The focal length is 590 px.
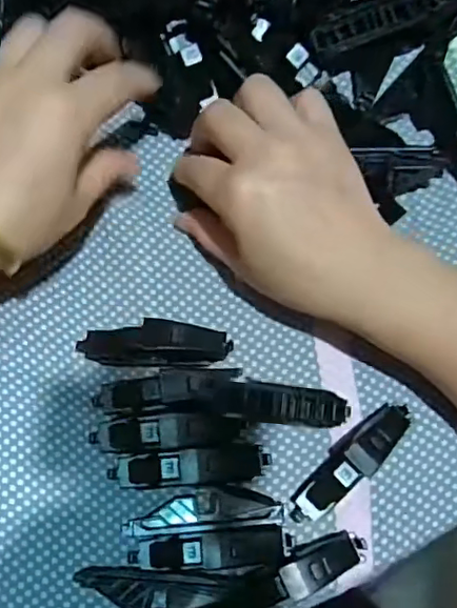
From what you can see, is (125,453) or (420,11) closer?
(125,453)

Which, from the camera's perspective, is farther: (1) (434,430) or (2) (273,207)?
(1) (434,430)

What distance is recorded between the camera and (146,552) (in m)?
0.287

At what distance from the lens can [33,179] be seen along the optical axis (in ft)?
0.842

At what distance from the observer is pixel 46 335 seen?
0.324m

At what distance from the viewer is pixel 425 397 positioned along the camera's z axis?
0.322m

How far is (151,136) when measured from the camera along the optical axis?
362 millimetres

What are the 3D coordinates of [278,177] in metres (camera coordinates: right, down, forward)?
(0.022, -0.055, 0.274)

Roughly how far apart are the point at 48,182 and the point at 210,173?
0.240 feet

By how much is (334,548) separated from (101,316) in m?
0.175

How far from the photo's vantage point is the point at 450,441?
0.313 metres

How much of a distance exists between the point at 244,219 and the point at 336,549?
0.168m

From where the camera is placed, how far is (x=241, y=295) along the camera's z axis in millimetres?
333

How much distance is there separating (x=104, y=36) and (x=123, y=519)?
0.760ft

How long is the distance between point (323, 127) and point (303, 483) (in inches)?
6.94

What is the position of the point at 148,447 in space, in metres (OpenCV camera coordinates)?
(-0.042, 0.075, 0.303)

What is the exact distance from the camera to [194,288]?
335 millimetres

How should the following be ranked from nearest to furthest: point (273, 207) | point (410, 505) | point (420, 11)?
point (273, 207) → point (410, 505) → point (420, 11)

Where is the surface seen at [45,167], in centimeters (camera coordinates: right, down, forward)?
(-7.7, -5.6, 25.9)

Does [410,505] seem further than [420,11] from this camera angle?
No

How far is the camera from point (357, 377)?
0.323 m

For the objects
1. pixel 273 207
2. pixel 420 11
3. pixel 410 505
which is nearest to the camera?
pixel 273 207

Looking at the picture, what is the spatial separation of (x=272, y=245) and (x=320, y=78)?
13.2 centimetres
